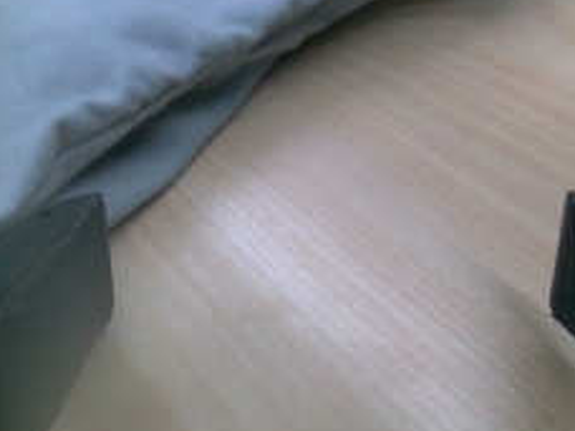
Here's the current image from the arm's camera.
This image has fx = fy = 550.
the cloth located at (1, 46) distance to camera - 0.122 metres
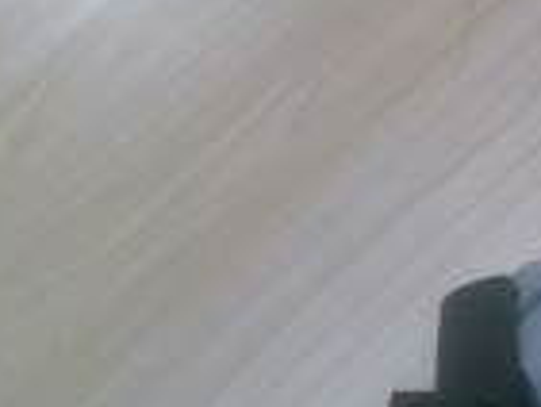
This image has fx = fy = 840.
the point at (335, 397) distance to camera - 0.258 metres
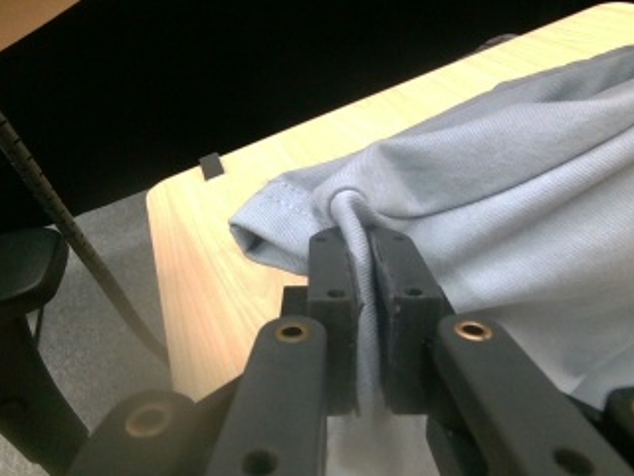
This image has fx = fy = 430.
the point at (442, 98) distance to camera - 0.443 metres
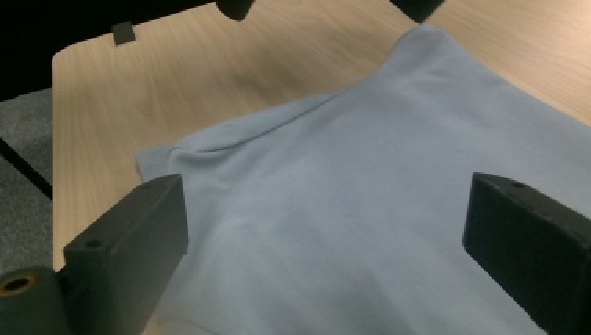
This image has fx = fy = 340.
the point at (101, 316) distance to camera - 0.063 metres
